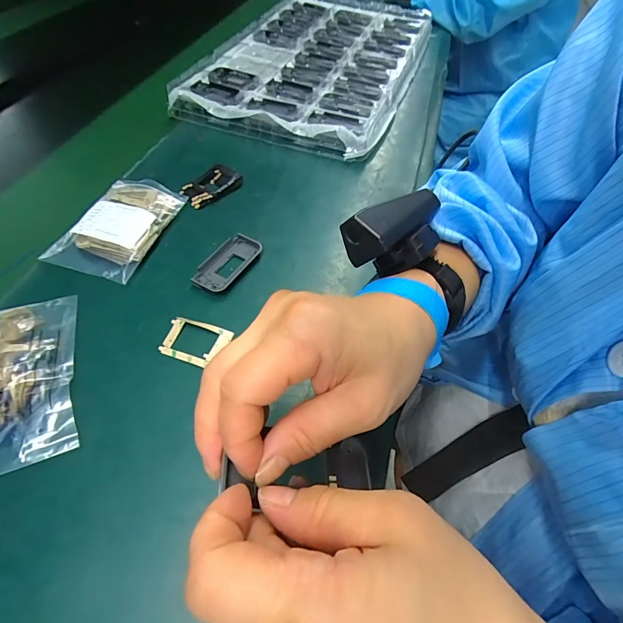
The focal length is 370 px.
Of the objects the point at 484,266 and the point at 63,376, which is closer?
the point at 484,266

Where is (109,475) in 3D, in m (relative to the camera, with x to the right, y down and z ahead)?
(-0.137, 0.112, 0.251)

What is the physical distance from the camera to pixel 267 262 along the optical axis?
375mm

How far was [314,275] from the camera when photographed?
0.371m

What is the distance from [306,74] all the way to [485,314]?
50.1cm

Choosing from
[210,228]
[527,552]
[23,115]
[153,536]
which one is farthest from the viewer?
[23,115]

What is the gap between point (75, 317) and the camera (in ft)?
1.049

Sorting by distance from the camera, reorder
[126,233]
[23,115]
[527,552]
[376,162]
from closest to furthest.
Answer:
1. [527,552]
2. [126,233]
3. [376,162]
4. [23,115]

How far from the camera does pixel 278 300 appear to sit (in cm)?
17.2

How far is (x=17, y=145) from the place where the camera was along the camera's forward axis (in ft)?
1.818

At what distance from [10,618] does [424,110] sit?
2.307 ft

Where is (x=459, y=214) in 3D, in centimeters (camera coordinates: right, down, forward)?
(10.1, -6.6, 25.1)

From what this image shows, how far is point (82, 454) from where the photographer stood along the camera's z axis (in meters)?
0.253

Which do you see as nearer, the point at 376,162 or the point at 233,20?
the point at 376,162

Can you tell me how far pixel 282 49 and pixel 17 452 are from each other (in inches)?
26.76

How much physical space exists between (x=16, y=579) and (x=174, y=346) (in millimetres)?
171

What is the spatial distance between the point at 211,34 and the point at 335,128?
1.663 feet

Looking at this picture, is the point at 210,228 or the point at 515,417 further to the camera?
the point at 210,228

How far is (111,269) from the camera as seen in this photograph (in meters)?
0.348

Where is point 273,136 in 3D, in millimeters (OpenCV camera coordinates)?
(-51, -238, 499)

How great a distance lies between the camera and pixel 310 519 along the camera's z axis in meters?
0.143

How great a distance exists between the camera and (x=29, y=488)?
242 mm

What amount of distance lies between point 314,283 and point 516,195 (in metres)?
0.186
